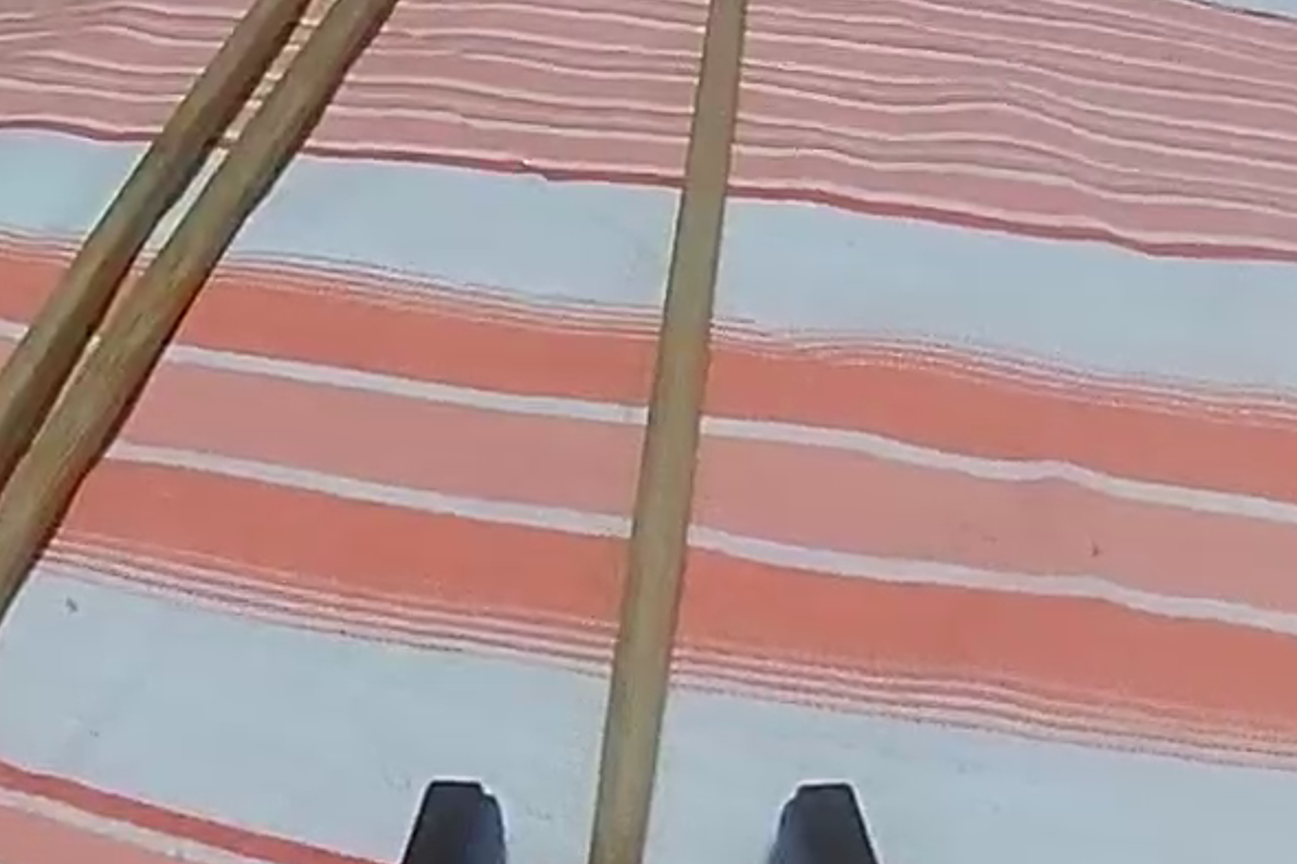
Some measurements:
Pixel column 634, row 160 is 0.0 centimetres above the table.
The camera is 12.0 centimetres above the table.
